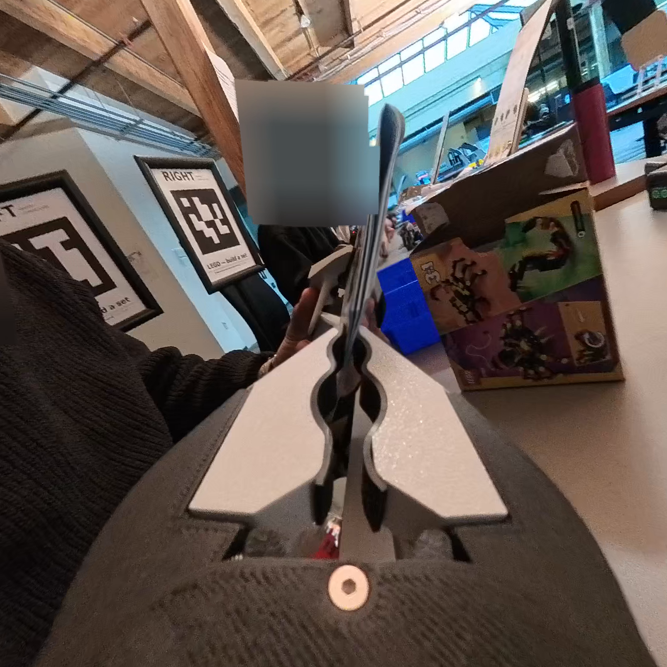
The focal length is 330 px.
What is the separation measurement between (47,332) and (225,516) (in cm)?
32.3

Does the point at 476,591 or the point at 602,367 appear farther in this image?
the point at 602,367

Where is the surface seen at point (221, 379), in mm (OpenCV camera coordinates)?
(-136, 59, 415)

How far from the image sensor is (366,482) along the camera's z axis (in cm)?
7.5

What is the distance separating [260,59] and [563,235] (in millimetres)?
5555

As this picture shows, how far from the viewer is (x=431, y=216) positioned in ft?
1.01

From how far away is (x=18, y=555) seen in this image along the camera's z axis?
19.2 centimetres

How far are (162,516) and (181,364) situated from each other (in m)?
0.41

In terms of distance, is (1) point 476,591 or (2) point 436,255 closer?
(1) point 476,591

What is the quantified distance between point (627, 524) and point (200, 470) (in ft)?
0.75

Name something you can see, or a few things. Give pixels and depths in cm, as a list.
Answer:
- lego box (526, 295): 27.3 cm
- table (663, 368): 25.2 cm
- dark knit sleeve (60, 390): 27.1 cm

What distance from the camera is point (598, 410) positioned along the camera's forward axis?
247 millimetres

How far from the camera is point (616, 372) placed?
259 mm

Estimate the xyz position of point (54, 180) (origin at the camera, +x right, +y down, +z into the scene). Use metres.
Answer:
(-0.521, -0.283, 0.680)

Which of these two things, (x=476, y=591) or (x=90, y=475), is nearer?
(x=476, y=591)

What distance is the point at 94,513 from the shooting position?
0.23 m

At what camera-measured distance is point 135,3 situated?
3.26 m

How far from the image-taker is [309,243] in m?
1.21
